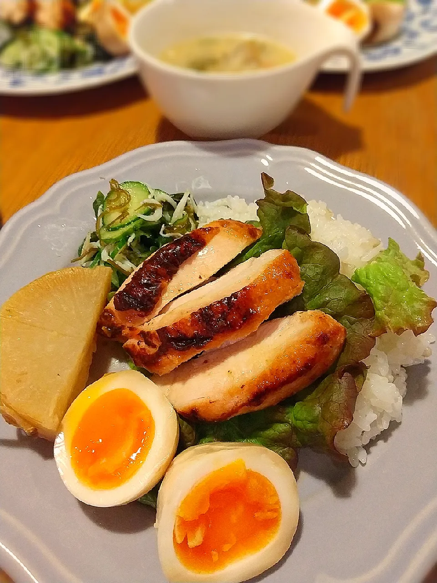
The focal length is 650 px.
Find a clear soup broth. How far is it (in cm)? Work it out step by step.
Location: (228, 53)
Endpoints: (160, 54), (293, 53)
Span in the image = √((293 − 160)² + (54 − 53)²) = 133 px
True span ≈ 8.0 cm
Distance from the camera = focal length × true span / span in the image = 650 × 8.0 / 133 = 39.1 cm
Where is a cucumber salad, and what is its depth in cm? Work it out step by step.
Location: (134, 226)
Endpoints: (74, 261), (189, 193)
Span in the image = √((189 − 74)² + (261 − 193)²) = 134 px
True span ≈ 6.5 cm
Distance from the camera = focal length × true span / span in the image = 650 × 6.5 / 134 = 31.5 cm
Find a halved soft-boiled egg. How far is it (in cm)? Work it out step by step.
Location: (116, 440)
Endpoints: (82, 501), (149, 379)
Span in the image = √((149 − 82)² + (501 − 379)²) = 139 px
True span ≈ 5.3 cm
Distance from the camera = focal length × true span / span in the image = 650 × 5.3 / 139 = 24.8 cm
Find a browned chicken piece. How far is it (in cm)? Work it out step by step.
Location: (255, 368)
Endpoints: (171, 403), (344, 331)
Span in the image = √((344 − 171)² + (403 − 331)²) = 187 px
True span ≈ 7.5 cm
Distance from the camera = focal length × true span / span in the image = 650 × 7.5 / 187 = 26.1 cm
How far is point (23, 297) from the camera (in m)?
0.27
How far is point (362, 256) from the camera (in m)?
0.30
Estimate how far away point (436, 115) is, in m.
0.46
